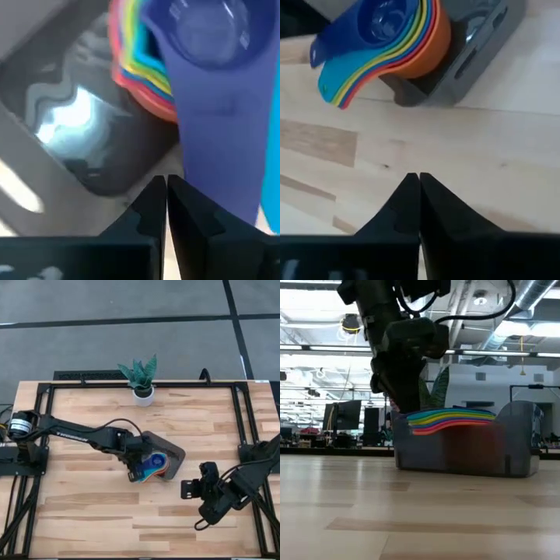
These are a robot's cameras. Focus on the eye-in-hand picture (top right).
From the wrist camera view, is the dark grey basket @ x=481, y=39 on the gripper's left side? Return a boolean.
False
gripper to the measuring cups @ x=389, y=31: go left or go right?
Left
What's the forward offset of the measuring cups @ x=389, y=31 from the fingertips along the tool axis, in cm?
About 13.7 cm
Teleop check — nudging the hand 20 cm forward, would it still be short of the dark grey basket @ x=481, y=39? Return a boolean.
False
